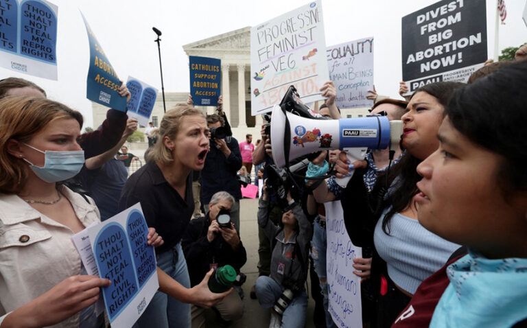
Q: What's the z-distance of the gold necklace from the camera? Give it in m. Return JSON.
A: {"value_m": 0.82}
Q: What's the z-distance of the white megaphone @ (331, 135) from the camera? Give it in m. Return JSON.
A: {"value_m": 0.84}
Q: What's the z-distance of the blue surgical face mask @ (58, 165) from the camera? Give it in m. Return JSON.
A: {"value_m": 0.81}
